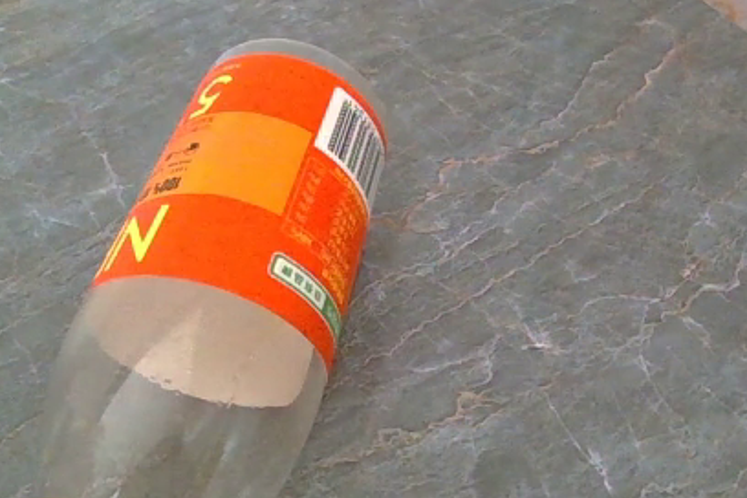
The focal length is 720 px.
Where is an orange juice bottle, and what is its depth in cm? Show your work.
Location: (198, 352)
Opposite edges: (71, 326), (309, 432)
Apparent span = √((309 − 71)² + (432 − 326)²) = 261 px
True span ≈ 5.5 cm
Depth = focal length × true span / apparent span = 720 × 5.5 / 261 = 15.2 cm
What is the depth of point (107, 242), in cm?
23.4
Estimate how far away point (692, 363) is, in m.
0.199
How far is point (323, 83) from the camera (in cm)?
19.0
